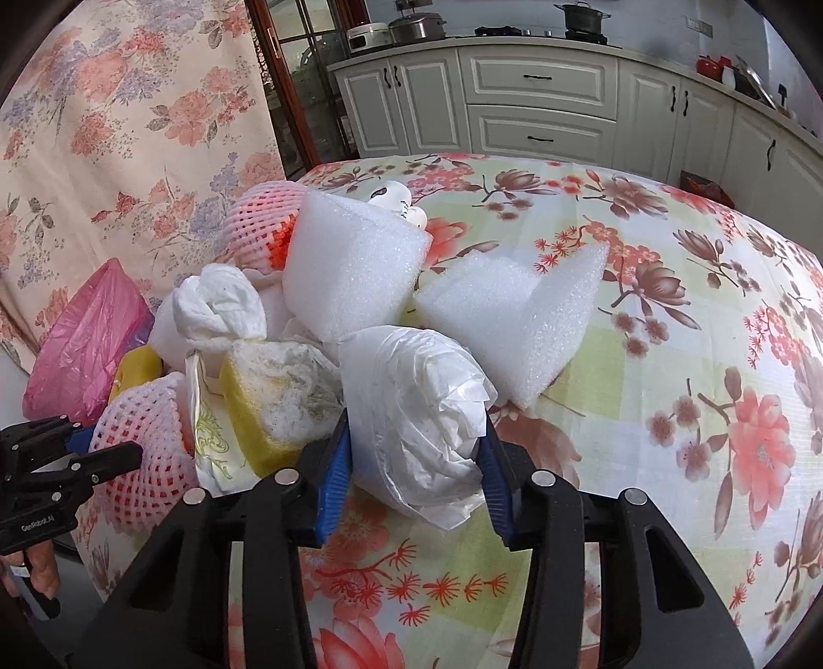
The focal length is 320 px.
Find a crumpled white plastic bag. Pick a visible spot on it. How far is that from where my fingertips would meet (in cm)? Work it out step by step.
Where the fingertips would meet: at (416, 427), depth ≈ 12.9 cm
Crumpled white plastic bag: at (427, 407), depth ≈ 9.6 cm
Forward = object depth - fingertip depth = 9.6 - 12.9 = -3.3 cm
Right of the fingertips ≈ 0.3 cm
Down from the fingertips ≈ -1.6 cm
Total distance = √(forward² + right² + down²) = √((-3.3)² + 0.3² + (-1.6)²) = 3.7 cm
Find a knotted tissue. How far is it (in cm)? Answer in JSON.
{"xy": [221, 304], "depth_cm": 13.3}
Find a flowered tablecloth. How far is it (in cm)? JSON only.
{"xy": [669, 361], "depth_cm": 13.8}
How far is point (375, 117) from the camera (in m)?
1.49
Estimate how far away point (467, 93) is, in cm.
117.4
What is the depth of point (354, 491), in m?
0.14
